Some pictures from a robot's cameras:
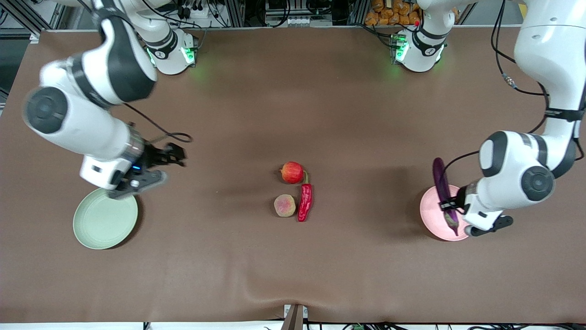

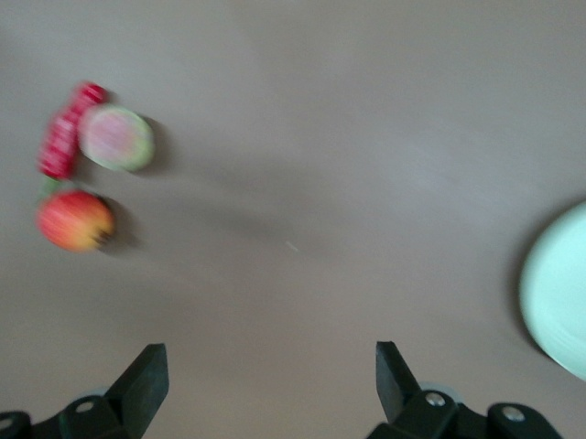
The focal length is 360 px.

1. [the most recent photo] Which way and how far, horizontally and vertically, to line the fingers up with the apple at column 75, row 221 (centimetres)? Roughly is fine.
Left by 26 cm / up by 3 cm.
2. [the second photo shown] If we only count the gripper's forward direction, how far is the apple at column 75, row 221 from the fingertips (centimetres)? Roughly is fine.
27 cm.
